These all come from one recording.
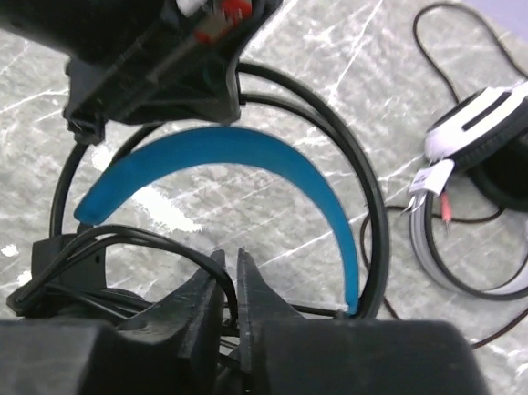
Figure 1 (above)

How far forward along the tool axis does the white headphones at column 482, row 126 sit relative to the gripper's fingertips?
0.20 m
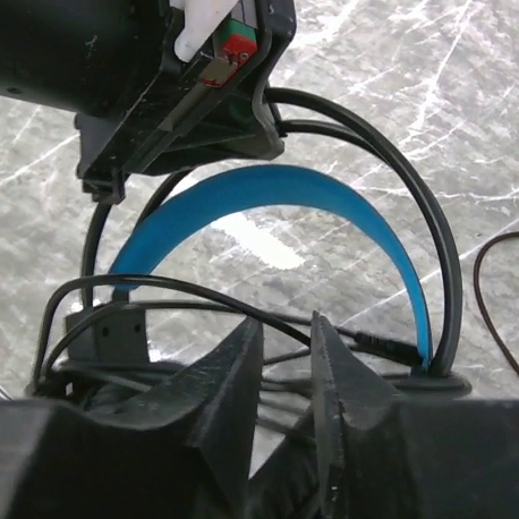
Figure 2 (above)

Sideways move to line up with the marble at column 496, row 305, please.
0.17 m right
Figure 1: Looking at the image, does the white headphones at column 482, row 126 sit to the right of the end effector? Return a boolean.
true
